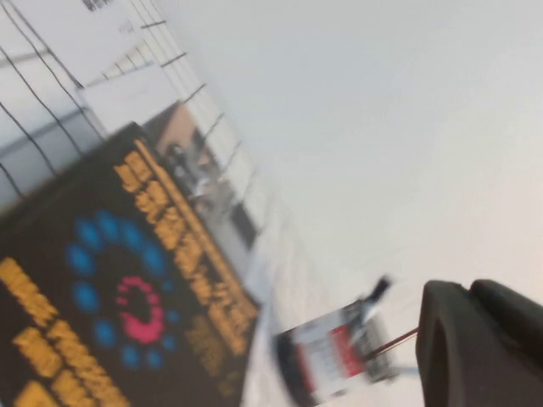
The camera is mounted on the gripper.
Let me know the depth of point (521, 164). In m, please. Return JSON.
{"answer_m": 0.694}
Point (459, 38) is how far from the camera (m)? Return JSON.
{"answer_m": 0.635}
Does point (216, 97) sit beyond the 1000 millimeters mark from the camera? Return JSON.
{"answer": false}
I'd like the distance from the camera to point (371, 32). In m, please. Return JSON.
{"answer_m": 0.640}
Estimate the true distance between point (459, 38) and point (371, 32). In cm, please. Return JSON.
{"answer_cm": 10.7}
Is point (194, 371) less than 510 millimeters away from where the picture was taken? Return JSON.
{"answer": true}
